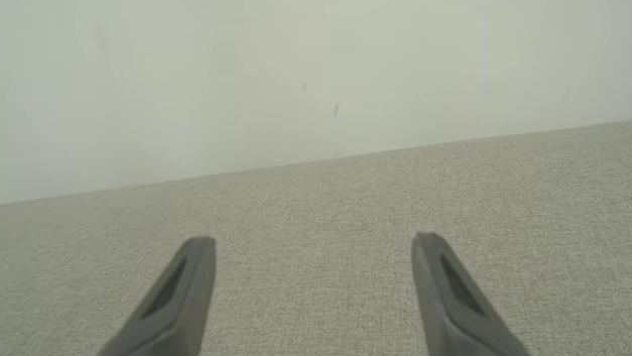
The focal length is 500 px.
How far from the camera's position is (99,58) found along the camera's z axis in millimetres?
636

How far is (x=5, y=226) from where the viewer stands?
466 millimetres

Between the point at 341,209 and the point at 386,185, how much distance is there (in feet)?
0.153

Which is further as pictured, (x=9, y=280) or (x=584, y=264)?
(x=9, y=280)

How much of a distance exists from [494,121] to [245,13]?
0.309 metres

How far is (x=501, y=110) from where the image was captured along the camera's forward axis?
1.858ft

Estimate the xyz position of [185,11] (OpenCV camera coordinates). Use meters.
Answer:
(-0.147, -0.188, 0.592)

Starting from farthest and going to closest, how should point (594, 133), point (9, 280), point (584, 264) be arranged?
1. point (594, 133)
2. point (9, 280)
3. point (584, 264)

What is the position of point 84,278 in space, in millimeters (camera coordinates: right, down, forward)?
(-159, 69, 337)

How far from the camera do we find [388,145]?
1.994 ft

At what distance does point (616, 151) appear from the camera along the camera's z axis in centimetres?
35.1

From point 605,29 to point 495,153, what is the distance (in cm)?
24.2

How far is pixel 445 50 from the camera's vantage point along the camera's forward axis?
1.822 feet

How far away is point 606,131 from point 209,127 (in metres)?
0.446

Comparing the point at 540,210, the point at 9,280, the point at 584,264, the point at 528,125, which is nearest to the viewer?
the point at 584,264

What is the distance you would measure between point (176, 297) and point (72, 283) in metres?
0.287

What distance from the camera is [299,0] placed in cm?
56.4

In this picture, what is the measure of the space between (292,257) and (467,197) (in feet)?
0.406

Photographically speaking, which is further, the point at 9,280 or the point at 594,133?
the point at 594,133

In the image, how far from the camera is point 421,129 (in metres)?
0.594

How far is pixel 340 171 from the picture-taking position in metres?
0.422

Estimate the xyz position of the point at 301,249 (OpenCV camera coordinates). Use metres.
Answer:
(-0.008, 0.046, 0.311)

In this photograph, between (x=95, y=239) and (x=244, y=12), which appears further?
(x=244, y=12)
